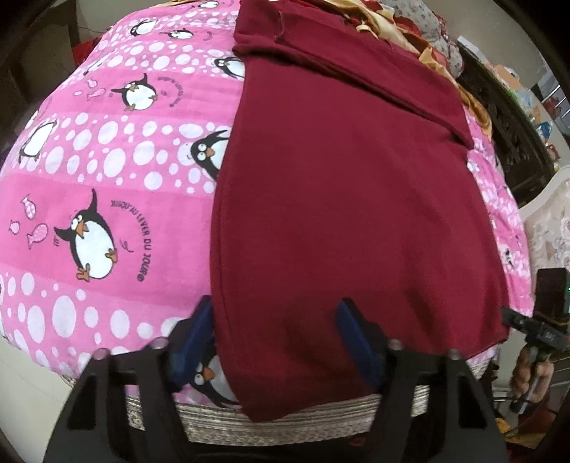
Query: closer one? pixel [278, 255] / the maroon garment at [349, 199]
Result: Between the maroon garment at [349, 199] and pixel [278, 255], the nearer to the camera turns out to be pixel [278, 255].
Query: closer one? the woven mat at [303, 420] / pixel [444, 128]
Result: Between pixel [444, 128] and the woven mat at [303, 420], the nearer to the camera turns out to be the woven mat at [303, 420].
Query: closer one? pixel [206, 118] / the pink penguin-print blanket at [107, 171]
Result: Between the pink penguin-print blanket at [107, 171] and pixel [206, 118], the nearer to the camera turns out to be the pink penguin-print blanket at [107, 171].
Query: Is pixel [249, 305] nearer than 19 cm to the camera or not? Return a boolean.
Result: True
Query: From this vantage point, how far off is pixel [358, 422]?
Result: Looking through the camera, pixel [358, 422] is about 11.9 cm away.
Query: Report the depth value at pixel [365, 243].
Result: In this image, the depth of pixel [365, 243] is roughly 15.0 cm.
